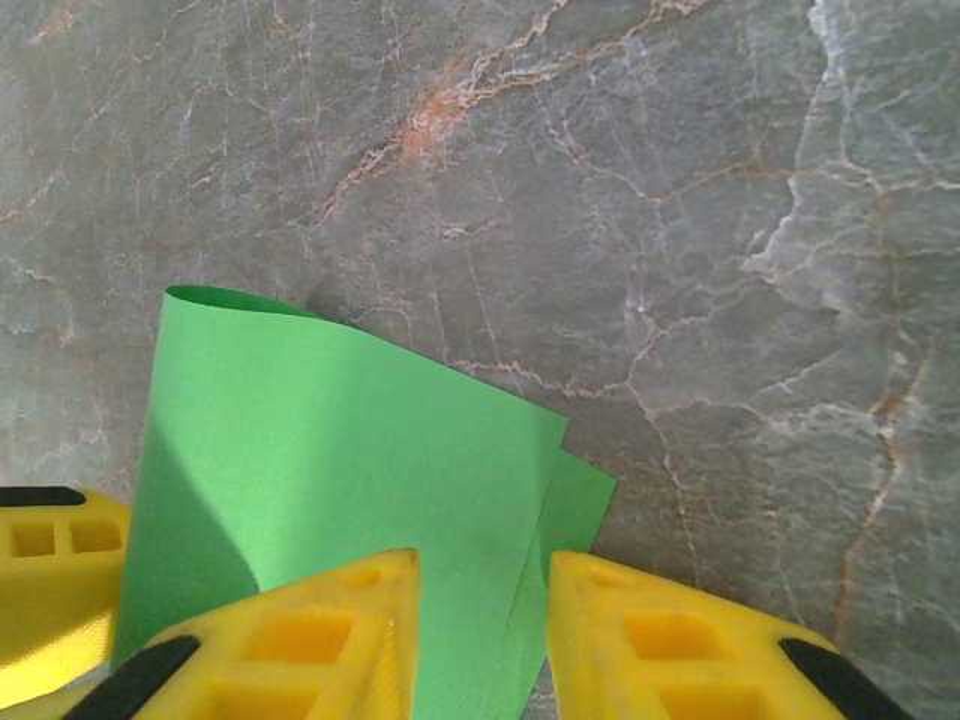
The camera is 84 mm above the table.
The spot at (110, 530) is 18 mm above the table.
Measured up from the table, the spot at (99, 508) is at 19 mm.
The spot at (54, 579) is 33 mm above the table.
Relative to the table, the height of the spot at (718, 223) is 0 mm.
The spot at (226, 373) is 15 mm above the table.
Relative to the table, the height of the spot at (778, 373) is 0 mm.
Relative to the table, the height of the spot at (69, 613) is 29 mm.
